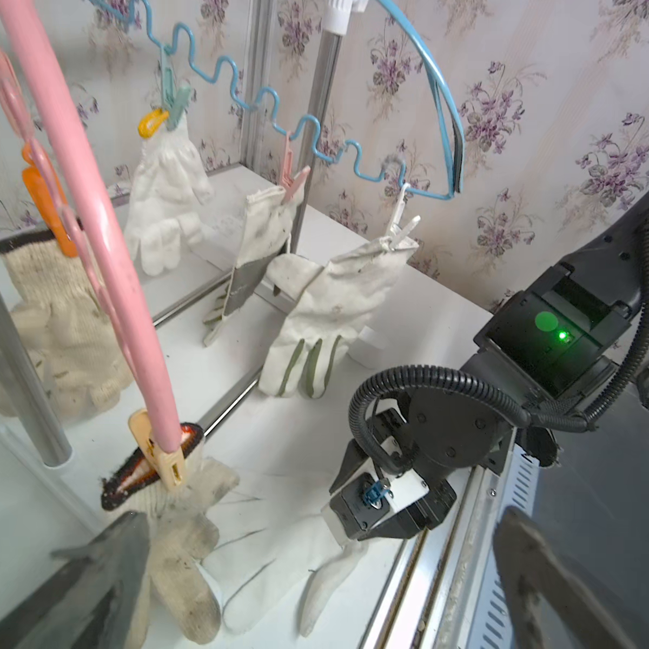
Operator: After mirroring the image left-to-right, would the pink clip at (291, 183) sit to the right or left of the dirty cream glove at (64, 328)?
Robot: Left
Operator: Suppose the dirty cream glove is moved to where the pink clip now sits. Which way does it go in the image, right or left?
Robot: Right
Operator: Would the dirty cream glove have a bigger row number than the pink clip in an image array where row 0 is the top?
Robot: Yes
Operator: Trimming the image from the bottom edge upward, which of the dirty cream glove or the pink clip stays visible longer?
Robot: The pink clip
